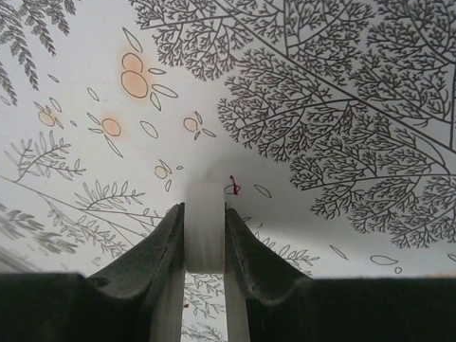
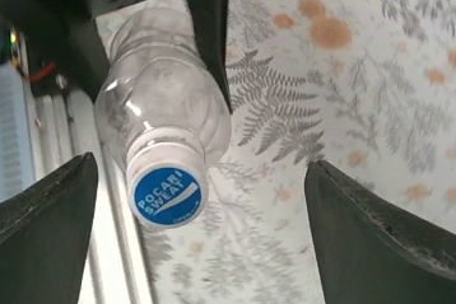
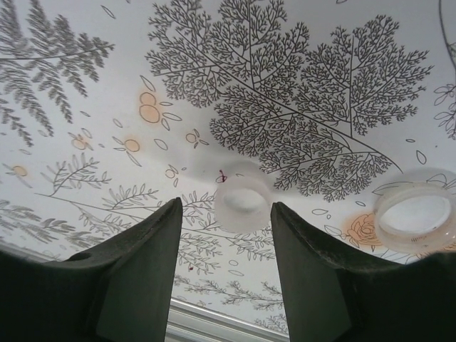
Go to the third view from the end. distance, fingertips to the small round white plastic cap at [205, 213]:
13 millimetres
